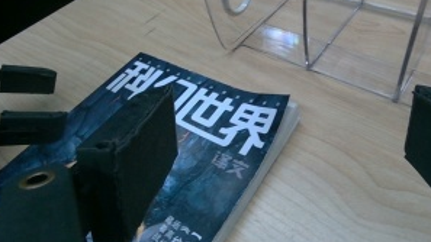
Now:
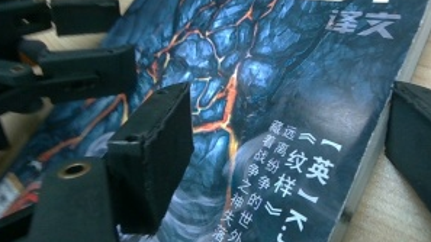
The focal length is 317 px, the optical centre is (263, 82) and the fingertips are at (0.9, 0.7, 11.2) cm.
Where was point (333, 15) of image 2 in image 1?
[217, 154]
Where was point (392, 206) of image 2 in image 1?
out of view
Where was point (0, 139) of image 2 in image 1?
out of view
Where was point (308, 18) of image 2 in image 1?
[204, 152]
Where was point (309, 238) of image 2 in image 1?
out of view
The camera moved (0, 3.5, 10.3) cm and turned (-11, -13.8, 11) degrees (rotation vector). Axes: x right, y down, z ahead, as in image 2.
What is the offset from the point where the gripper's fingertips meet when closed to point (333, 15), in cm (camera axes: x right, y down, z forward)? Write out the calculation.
Same point in image 1: (217, 154)
Lens distortion: small
Without the rotation = (217, 154) rotated by (11, 13.8, -11) degrees = (302, 92)
Parallax in y = 92 - 15 = 77 px
Pixels from centre = 92 - 82 = 10 px
Depth = (focal length * move down - pixels from centre * move ahead) / parallax = (317 * 3.5 - 10 * 10.3) / 77 = (1109.5 - 103) / 77 = 1006.5 / 77 = 13.1 cm
Right of the camera = (x - centre x) * depth / focal length = (333 - 263) * 13.1 / 317 = 2.9 cm
Down from the camera = (y - centre y) * depth / focal length = (15 - 82) * 13.1 / 317 = -2.8 cm
From the fingertips = (right, down, depth) - fingertips = (2.9, -2.8, 13.1) - (0.9, 0.7, 11.2) = (2.0, -3.5, 1.9) cm
Between the fingers? no
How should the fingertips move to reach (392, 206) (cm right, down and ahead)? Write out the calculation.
Same point in image 1: out of view, so can't triangulate
Estimated depth ~ 9.8 cm
Right of the camera = (x - centre x) * depth / focal length = (392 - 263) * 9.8 / 317 = 4.0 cm
Down from the camera = (y - centre y) * depth / focal length = (206 - 82) * 9.8 / 317 = 3.8 cm
From the fingertips = (right, down, depth) - fingertips = (4.0, 3.8, 9.8) - (0.9, 0.7, 11.2) = (3.1, 3.1, -1.4) cm
Between the fingers? no
